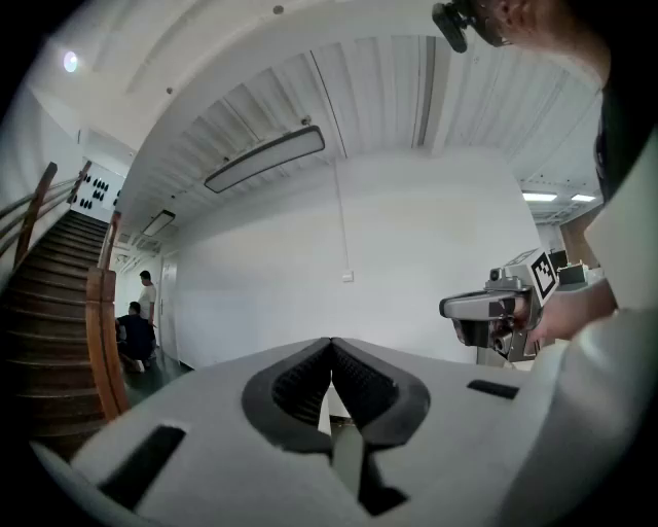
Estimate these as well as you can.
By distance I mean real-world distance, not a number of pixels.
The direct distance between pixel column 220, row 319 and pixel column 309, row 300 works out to 1.3 m.
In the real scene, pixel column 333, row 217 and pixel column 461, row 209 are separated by 1.2 m, point to point.
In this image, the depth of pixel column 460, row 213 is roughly 1.1 m.
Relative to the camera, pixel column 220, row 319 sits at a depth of 1.6 m.
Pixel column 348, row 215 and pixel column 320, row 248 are 0.4 m apart.
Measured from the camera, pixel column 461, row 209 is 1.1 m away.
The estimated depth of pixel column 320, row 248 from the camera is 1.4 m.
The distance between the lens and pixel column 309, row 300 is 1.3 m.
